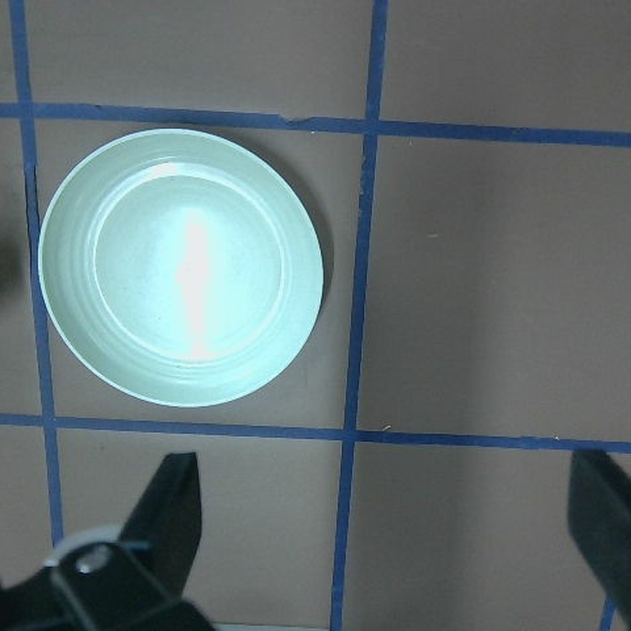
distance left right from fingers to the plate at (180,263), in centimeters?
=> Left by 13 cm.
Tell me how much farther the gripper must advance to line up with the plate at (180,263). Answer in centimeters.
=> 30 cm.
